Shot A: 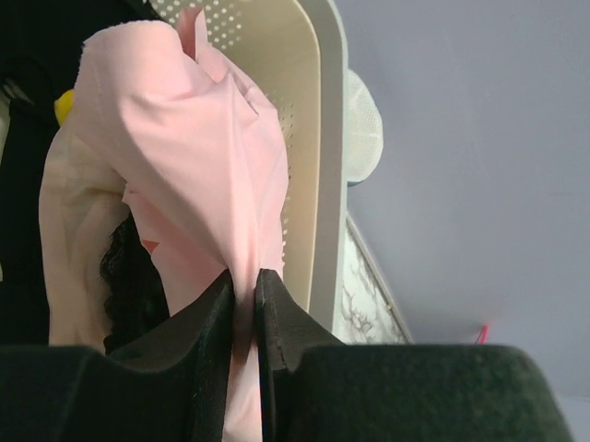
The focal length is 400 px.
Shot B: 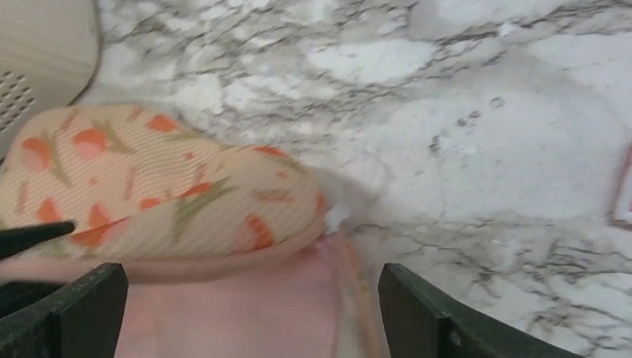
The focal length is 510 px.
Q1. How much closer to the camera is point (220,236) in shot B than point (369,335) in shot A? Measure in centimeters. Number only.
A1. 58.7

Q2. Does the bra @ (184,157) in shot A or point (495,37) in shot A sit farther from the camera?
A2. point (495,37) in shot A

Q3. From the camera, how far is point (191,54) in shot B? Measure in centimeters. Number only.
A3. 36.1

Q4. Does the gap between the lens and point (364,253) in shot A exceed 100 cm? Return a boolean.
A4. False

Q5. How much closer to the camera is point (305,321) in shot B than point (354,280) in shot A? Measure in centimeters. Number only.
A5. 47.2

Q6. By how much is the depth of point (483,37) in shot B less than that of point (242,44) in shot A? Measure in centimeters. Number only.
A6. 12.2

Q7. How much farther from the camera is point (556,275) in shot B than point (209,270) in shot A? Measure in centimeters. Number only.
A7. 10.4

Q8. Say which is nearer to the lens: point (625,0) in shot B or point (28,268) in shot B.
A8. point (28,268) in shot B

